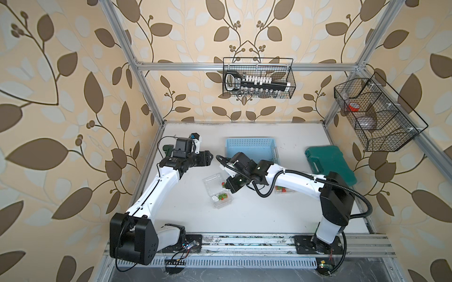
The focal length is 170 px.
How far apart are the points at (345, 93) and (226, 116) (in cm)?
72.2
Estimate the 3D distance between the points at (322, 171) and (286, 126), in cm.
40.4
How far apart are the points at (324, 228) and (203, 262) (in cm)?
49.8
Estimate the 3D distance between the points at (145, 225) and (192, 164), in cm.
32.3
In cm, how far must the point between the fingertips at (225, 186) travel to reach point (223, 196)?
8.7
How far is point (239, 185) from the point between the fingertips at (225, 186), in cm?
11.4
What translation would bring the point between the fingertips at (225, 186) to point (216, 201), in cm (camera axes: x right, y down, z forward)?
-4.8, 9.3, 6.1
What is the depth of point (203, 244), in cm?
76.6
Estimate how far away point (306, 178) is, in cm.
50.7
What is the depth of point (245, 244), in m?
0.767
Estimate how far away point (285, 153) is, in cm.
105.8
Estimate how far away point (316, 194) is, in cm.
47.7
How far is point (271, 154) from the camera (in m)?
1.063
